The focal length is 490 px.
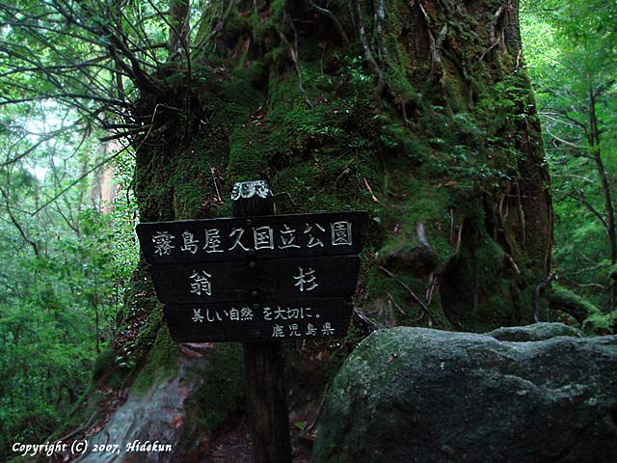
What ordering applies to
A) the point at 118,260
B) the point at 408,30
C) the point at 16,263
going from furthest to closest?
the point at 16,263, the point at 118,260, the point at 408,30

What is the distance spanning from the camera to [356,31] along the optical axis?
17.5ft

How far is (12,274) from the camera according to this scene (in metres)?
9.20

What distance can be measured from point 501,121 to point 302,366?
361cm

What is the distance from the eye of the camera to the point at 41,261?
6.82 m

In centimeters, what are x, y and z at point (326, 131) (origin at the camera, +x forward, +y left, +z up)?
(471, -17, 96)

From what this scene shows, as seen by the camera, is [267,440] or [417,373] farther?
[267,440]

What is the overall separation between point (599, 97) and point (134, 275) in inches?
315

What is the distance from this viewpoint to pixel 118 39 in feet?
13.4

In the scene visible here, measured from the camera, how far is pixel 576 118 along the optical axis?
848 cm

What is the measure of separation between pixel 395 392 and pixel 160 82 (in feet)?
13.5

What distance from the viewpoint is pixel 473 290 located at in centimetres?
470

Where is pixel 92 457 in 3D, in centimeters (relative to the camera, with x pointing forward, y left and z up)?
(354, 156, -163)

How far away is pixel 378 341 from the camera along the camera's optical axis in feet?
8.09

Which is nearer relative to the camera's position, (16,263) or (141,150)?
(141,150)

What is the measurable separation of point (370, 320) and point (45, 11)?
3675mm

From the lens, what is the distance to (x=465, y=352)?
2.20 m

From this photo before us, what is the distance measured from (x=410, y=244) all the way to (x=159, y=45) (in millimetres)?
4100

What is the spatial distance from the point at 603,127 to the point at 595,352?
6.63 m

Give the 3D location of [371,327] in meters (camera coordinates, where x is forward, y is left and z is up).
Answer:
(3.95, -0.51, -0.77)

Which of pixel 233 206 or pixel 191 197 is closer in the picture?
pixel 233 206

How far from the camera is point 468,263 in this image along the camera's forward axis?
4.71 m

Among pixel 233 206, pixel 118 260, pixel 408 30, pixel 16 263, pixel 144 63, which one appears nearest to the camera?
pixel 233 206
